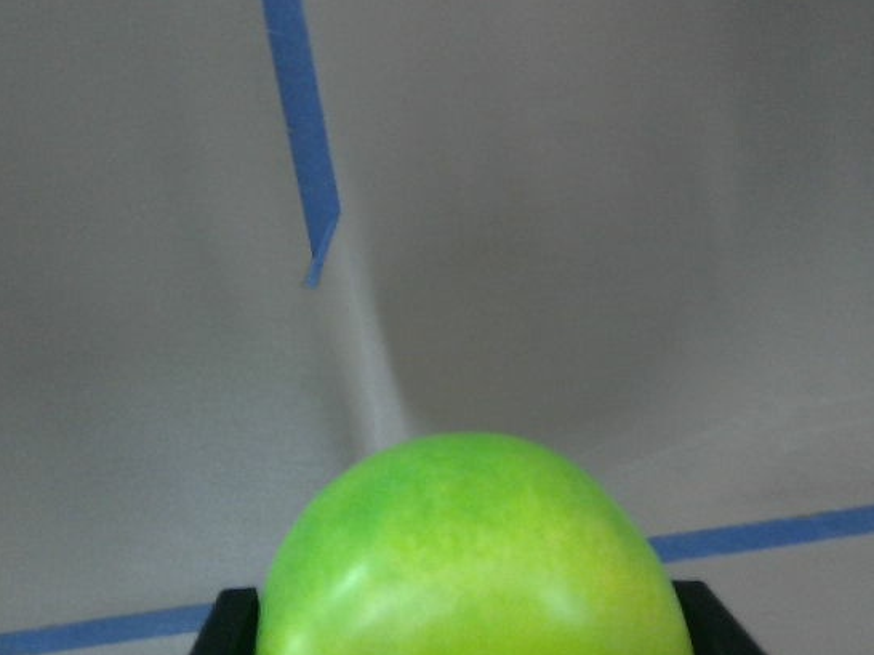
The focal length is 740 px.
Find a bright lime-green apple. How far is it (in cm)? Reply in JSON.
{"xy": [461, 582], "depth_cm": 13.9}
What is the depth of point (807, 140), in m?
0.219
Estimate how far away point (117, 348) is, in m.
0.237
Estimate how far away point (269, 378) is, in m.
0.239
